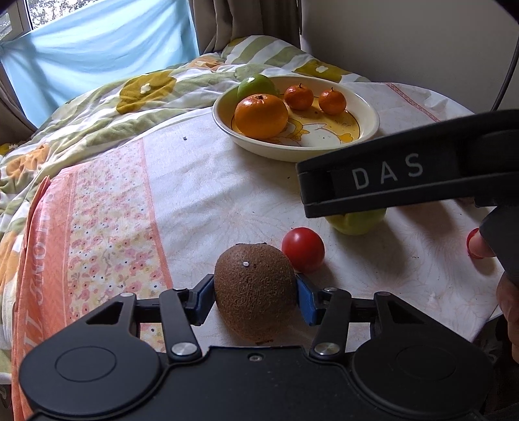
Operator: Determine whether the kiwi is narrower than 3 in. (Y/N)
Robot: Y.
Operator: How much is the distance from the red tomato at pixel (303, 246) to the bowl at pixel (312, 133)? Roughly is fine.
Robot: About 7 in.
